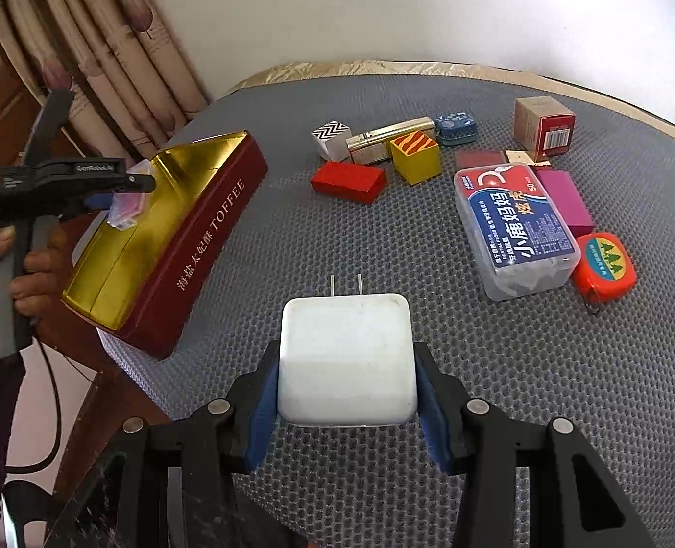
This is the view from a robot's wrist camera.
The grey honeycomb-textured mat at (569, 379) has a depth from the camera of 0.120 metres.
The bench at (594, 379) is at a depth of 0.114 metres.
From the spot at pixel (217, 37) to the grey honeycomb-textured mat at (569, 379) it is 0.915 metres.
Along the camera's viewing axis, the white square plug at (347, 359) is 0.094 metres out.
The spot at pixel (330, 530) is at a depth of 0.116 metres.
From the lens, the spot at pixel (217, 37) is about 0.568 metres away.
